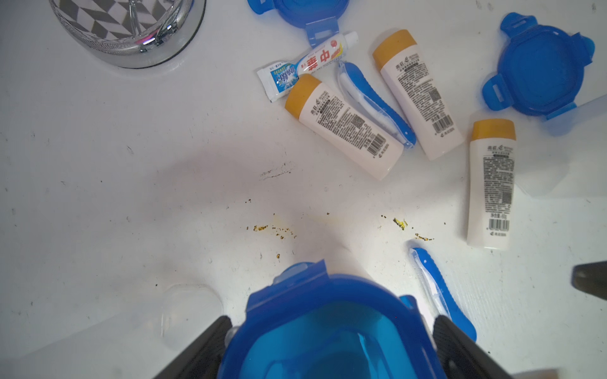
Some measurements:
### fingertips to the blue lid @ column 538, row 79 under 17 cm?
no

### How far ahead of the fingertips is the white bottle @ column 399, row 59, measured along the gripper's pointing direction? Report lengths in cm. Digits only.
18.1

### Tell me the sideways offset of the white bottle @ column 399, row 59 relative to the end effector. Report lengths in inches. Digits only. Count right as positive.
2.9

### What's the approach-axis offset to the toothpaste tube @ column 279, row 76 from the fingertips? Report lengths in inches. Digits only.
7.3

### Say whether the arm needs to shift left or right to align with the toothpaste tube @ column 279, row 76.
left

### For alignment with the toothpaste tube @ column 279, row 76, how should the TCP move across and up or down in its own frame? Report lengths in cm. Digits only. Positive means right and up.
-4.4, 9.8

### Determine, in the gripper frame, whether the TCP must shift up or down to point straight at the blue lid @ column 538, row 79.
up

